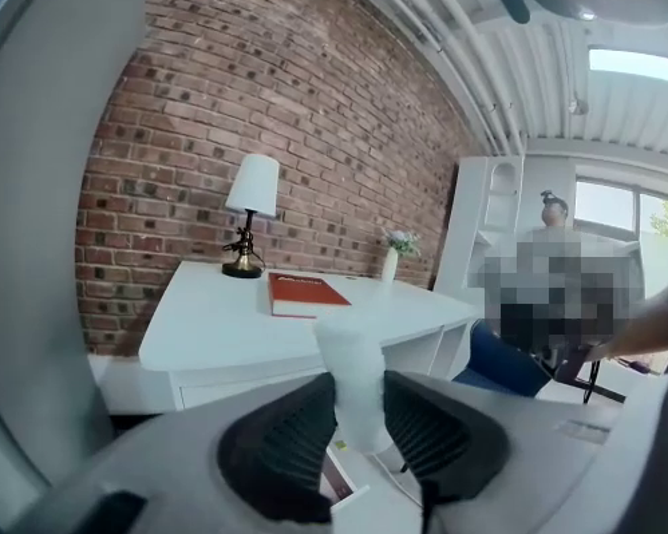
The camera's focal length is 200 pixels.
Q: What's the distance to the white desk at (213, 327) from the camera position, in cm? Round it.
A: about 30 centimeters
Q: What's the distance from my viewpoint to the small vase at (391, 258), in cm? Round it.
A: about 111 centimeters
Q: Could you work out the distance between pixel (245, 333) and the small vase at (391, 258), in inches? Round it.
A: about 37 inches
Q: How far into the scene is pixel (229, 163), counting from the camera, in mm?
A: about 688 millimeters
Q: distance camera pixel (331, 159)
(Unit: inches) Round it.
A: about 36 inches
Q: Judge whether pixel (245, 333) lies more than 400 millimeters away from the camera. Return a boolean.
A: false
